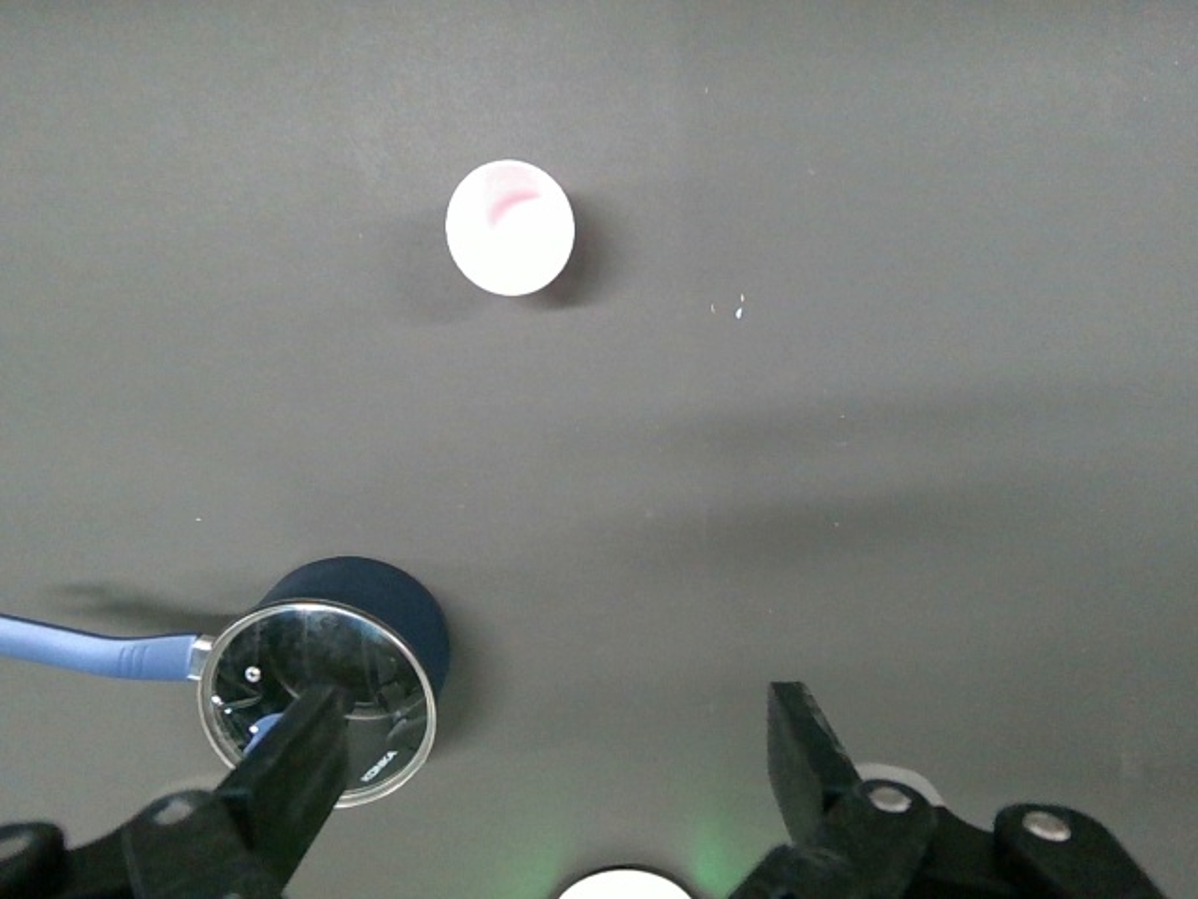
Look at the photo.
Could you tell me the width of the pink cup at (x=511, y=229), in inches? 3.3 in
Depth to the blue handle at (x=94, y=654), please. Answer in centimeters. 49.4 cm
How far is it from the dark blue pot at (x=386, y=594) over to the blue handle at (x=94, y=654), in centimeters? 19.6 cm
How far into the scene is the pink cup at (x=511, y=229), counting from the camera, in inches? 18.9 in
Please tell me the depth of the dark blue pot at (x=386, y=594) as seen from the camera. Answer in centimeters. 54.2 cm
